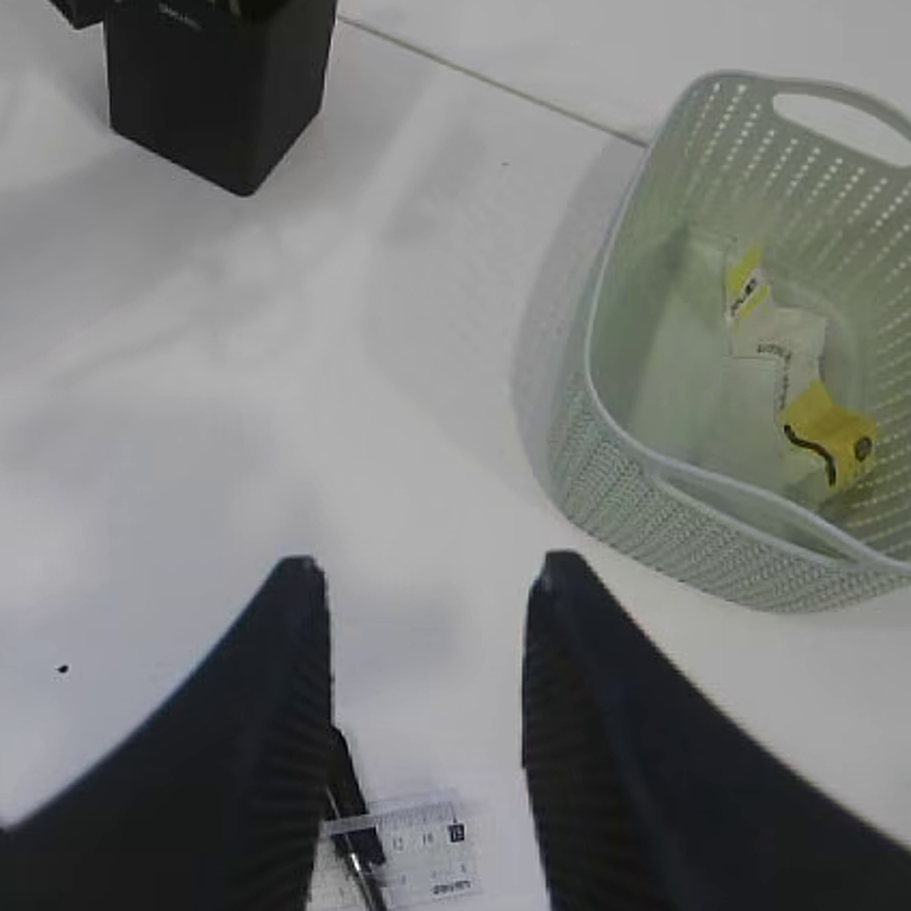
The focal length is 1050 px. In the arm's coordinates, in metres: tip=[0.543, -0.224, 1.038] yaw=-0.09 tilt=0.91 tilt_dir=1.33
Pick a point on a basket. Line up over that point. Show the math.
Basket: pixel (890, 250)
Where the gripper would land: (263, 795)
Offset right in the image ≈ 0.275 m
Offset up in the image ≈ 0.233 m
Image right, in the arm's axes = (cos(yaw), sin(yaw)) = (cos(-0.09), sin(-0.09)) = (0.996, -0.090)
Image up, in the arm's axes = (-sin(yaw), cos(yaw)) = (0.090, 0.996)
Move = offset right × image right + offset up × image up = 0.275 × (0.996, -0.090) + 0.233 × (0.090, 0.996) = (0.295, 0.207) m
New position = tip + move = (0.543, -0.224) + (0.295, 0.207) = (0.838, -0.017) m
Length of the move = √(0.295² + 0.207²) = 0.360 m
Lined up before moving (within 0.02 m)? 0.360 ≥ 0.02, so no
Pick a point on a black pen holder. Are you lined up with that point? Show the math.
Black pen holder: pixel (218, 89)
Where the gripper would land: (263, 795)
Offset right in the image ≈ -0.034 m
Offset up in the image ≈ 0.266 m
Image right, in the arm's axes = (cos(yaw), sin(yaw)) = (cos(-0.09), sin(-0.09)) = (0.996, -0.090)
Image up, in the arm's axes = (-sin(yaw), cos(yaw)) = (0.090, 0.996)
Move = offset right × image right + offset up × image up = -0.034 × (0.996, -0.090) + 0.266 × (0.090, 0.996) = (-0.010, 0.268) m
New position = tip + move = (0.543, -0.224) + (-0.010, 0.268) = (0.533, 0.044) m
Length of the move = √((-0.010)² + 0.268²) = 0.268 m
Lined up (within 0.02 m)? 0.268 ≥ 0.02, so no
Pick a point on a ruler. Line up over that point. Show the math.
Ruler: pixel (426, 841)
Where the gripper would land: (263, 795)
Offset right in the image ≈ 0.053 m
Offset up in the image ≈ -0.014 m
Image right, in the arm's axes = (cos(yaw), sin(yaw)) = (cos(-0.09), sin(-0.09)) = (0.996, -0.090)
Image up, in the arm's axes = (-sin(yaw), cos(yaw)) = (0.090, 0.996)
Move = offset right × image right + offset up × image up = 0.053 × (0.996, -0.090) + (-0.014) × (0.090, 0.996) = (0.052, -0.019) m
New position = tip + move = (0.543, -0.224) + (0.052, -0.019) = (0.595, -0.243) m
Length of the move = √(0.052² + (-0.019)²) = 0.055 m
Lined up before moving (within 0.02 m)? 0.055 ≥ 0.02, so no
